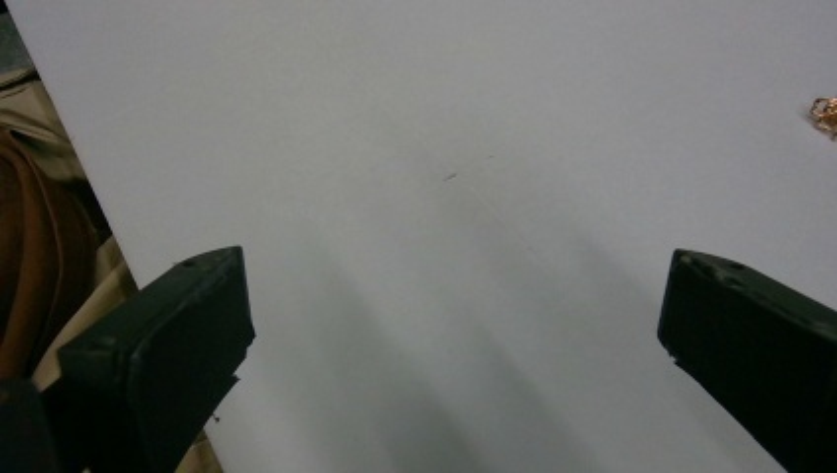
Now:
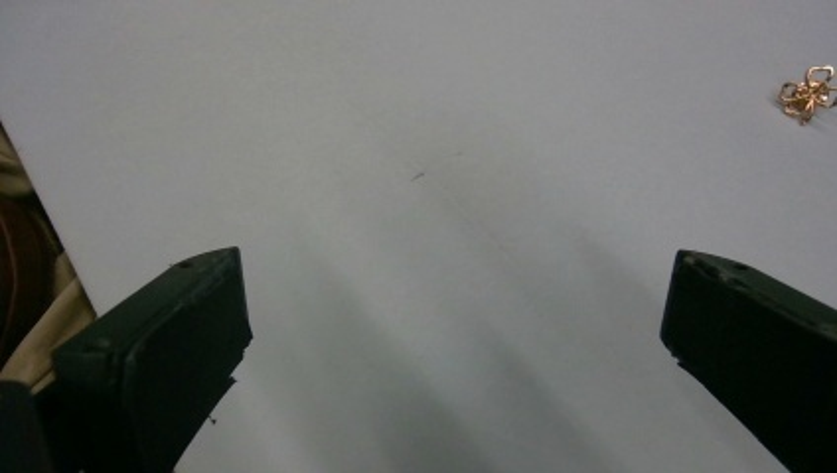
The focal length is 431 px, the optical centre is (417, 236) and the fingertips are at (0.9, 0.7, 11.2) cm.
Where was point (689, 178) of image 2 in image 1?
[717, 187]
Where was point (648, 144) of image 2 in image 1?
[676, 153]
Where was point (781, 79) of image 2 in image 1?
[813, 94]
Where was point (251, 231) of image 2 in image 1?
[287, 224]
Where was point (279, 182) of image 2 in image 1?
[315, 178]
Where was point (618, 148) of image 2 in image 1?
[646, 156]
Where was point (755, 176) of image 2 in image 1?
[783, 188]
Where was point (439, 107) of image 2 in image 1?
[472, 111]
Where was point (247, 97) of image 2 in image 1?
[288, 95]
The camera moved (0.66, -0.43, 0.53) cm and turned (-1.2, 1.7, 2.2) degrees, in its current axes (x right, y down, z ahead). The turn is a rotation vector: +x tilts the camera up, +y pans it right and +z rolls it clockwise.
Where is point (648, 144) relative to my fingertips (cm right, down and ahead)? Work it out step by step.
In image 1: (676, 153)
Lens distortion: small
Corrected for the turn = (676, 153) rotated by (1.2, -1.7, -2.2) degrees = (657, 136)
Disparity in x = 657 - 648 = 9 px, too small to triangulate
Depth: about 16.7 cm
Right of the camera = (x - centre x) * depth / focal length = (648 - 417) * 16.7 / 431 = 9.0 cm
Down from the camera = (y - centre y) * depth / focal length = (144 - 236) * 16.7 / 431 = -3.6 cm
From the fingertips = (right, down, depth) - fingertips = (9.0, -3.6, 16.7) - (0.9, 0.7, 11.2) = (8.1, -4.3, 5.5) cm
Is that point where the fingertips would close? no
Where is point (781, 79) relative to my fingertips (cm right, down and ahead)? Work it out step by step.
In image 1: (813, 94)
Lens distortion: small
Corrected for the turn = (813, 94) rotated by (1.2, -1.7, -2.2) degrees = (787, 73)
Disparity in x = 787 - 781 = 6 px, too small to triangulate
Depth: about 17.9 cm
Right of the camera: about 15.3 cm
Down from the camera: about -6.6 cm
From the fingertips = (right, down, depth) - fingertips = (15.3, -6.6, 17.9) - (0.9, 0.7, 11.2) = (14.4, -7.3, 6.7) cm
Is that point where the fingertips would close? no
